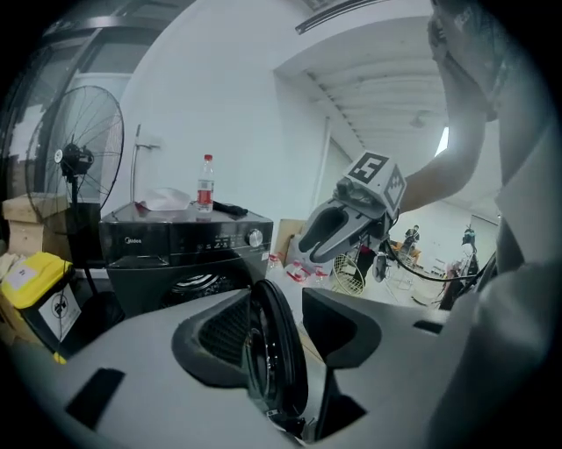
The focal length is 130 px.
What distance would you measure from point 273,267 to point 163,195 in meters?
0.98

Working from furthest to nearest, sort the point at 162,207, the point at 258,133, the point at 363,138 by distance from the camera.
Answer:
the point at 363,138, the point at 258,133, the point at 162,207

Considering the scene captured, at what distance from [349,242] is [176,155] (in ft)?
3.75

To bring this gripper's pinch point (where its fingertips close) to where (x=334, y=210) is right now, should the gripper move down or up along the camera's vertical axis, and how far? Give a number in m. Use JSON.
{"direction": "up", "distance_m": 0.079}

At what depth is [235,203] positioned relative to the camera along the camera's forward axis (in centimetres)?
118.0

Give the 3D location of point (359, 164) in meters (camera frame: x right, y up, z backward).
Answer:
(0.132, 0.099, -0.186)

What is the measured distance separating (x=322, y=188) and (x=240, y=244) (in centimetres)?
205.9

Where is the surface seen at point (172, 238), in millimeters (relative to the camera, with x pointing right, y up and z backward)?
(-287, -36, -301)

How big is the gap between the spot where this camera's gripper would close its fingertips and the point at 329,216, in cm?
16.7

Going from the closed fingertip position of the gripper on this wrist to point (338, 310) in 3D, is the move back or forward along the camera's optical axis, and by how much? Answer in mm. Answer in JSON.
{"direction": "back", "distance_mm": 48}

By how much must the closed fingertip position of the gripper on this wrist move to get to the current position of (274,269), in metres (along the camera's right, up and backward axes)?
(-0.048, -0.341, -1.017)

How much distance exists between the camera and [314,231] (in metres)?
0.23

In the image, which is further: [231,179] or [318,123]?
[318,123]

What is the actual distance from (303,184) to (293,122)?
0.78 m

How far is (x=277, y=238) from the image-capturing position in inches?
64.90

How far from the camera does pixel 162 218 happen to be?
11.91 inches

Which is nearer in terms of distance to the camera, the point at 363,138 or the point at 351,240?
the point at 351,240

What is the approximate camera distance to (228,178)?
106.5cm

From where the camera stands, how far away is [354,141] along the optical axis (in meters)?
2.23

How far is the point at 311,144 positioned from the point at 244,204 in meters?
1.22

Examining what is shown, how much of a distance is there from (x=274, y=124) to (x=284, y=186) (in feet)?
2.24

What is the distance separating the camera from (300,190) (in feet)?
5.54

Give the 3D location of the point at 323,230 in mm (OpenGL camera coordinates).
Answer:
(84, -10, -242)

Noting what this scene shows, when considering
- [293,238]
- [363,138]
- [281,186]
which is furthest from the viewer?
[363,138]

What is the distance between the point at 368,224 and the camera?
167 mm

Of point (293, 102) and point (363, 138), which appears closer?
point (293, 102)

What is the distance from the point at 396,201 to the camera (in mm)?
157
